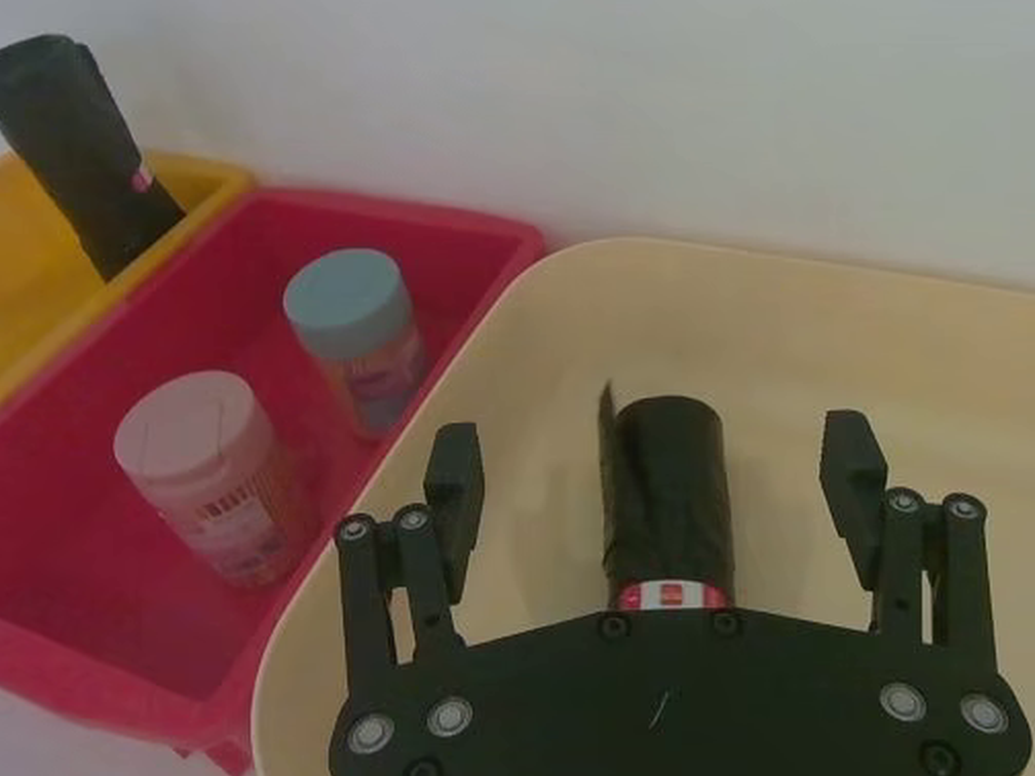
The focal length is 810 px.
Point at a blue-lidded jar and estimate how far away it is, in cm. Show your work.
Position in the image: (350, 300)
Edges: (319, 362), (411, 316)
Span in the image = sqrt((411 - 319)**2 + (362 - 316)**2) = 103 px
Physical span ~ 4.2 cm
Distance = focal length * physical span / span in the image = 810 * 4.2 / 103 = 33.0 cm
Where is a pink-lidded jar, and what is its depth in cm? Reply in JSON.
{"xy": [198, 446], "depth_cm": 28.2}
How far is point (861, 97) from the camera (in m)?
0.298
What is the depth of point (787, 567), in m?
0.316
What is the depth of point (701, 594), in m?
0.273
